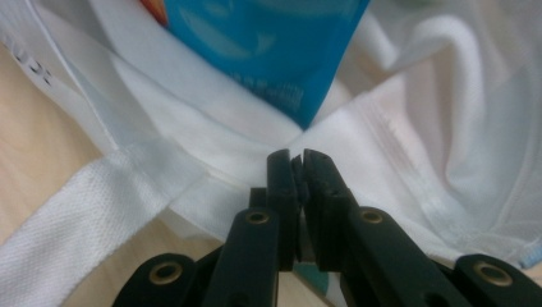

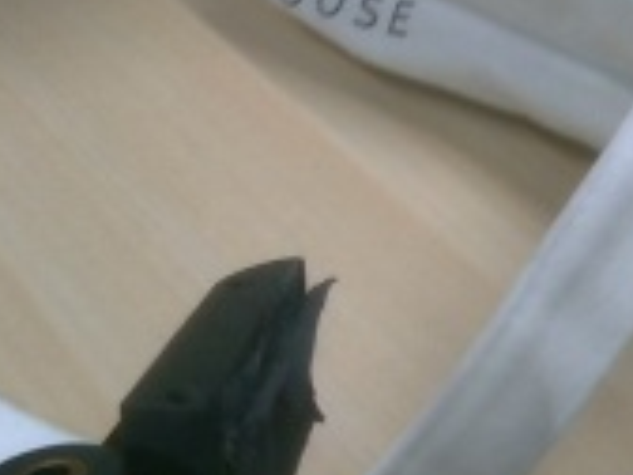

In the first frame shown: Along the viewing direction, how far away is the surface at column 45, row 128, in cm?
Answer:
~13.3 cm
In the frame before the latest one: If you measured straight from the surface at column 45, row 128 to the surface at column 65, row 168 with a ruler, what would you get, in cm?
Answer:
~2.6 cm
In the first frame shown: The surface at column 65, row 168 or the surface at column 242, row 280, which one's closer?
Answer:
The surface at column 242, row 280
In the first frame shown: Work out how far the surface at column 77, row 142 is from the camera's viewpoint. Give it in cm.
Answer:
~13.2 cm
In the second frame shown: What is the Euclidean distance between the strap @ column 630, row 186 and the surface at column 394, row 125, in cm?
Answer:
~9.6 cm
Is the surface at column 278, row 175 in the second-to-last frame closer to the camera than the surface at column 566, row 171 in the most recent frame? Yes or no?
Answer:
Yes
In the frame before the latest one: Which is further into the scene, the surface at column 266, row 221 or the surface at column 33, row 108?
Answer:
The surface at column 33, row 108
